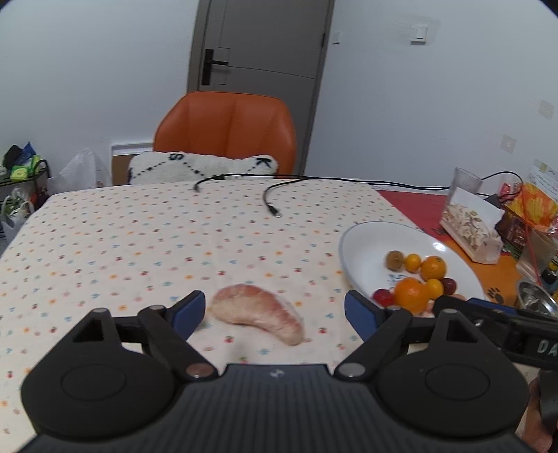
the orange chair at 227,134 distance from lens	84 centimeters.
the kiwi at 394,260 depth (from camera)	31 centimeters.
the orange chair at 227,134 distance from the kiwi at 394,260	72 centimeters.
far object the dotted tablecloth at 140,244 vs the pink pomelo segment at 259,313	The dotted tablecloth.
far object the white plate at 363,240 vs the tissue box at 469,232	The tissue box.
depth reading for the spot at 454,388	4 centimeters.
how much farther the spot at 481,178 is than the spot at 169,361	62 centimeters.
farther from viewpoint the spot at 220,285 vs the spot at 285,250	The spot at 285,250.
